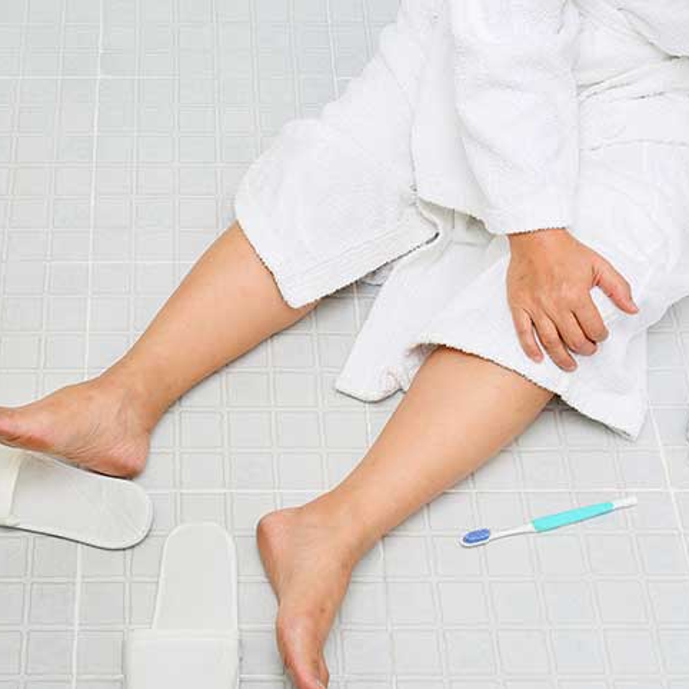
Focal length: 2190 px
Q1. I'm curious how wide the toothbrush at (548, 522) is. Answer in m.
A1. Looks like 0.015 metres.

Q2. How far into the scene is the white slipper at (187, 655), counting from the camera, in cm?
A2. I'd say 206.7 centimetres.

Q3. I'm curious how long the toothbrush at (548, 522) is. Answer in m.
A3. It's 0.182 metres long.

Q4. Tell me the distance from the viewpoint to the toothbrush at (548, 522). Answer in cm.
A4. 222.9 centimetres or so.

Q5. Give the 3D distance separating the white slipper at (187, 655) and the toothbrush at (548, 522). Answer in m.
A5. Looks like 0.400 metres.

